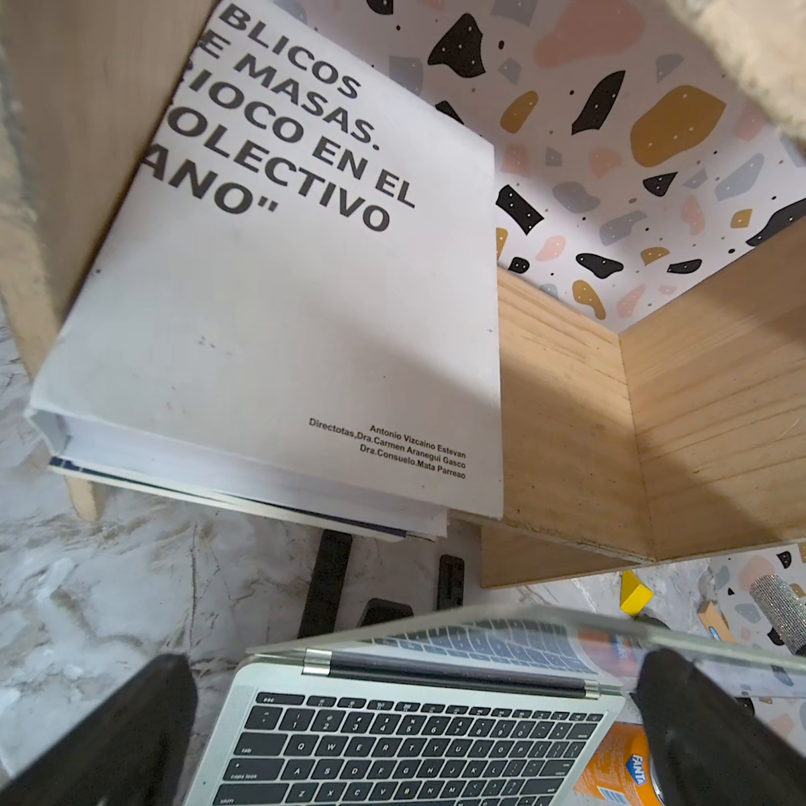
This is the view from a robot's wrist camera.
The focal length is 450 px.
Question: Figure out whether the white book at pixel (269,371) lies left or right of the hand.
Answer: left

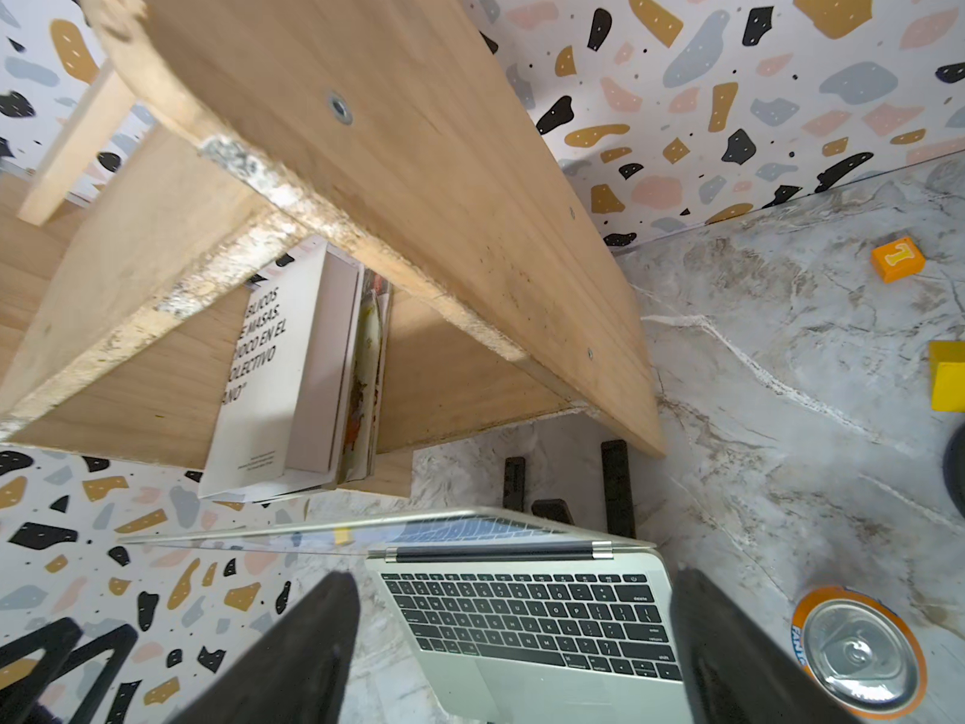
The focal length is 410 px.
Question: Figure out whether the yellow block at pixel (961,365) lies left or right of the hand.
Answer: right

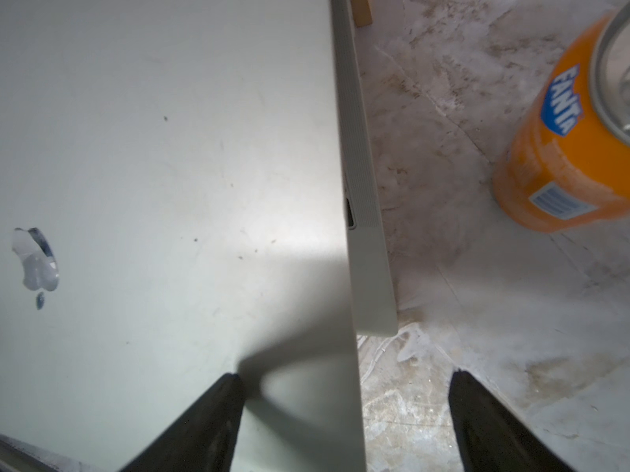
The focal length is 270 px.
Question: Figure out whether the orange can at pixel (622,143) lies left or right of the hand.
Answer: right

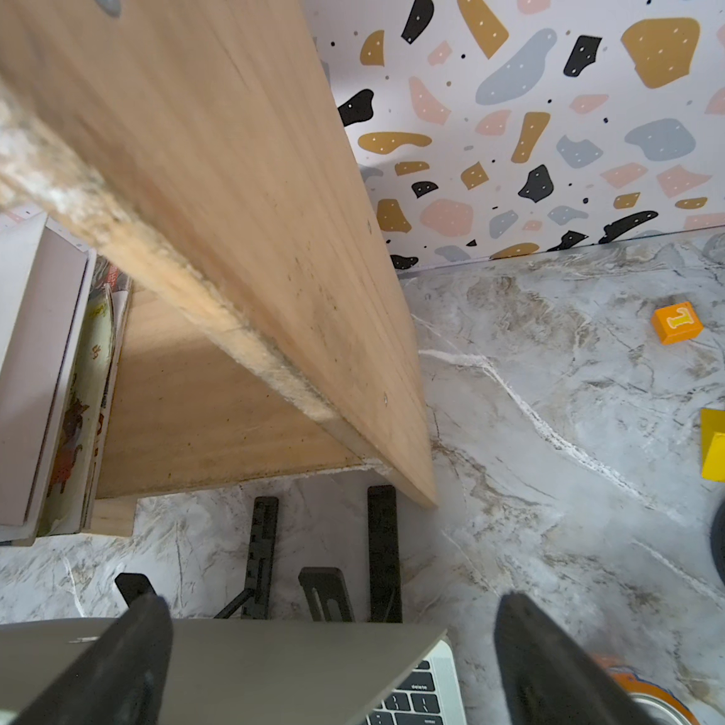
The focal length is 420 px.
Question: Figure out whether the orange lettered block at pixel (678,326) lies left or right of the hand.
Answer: right

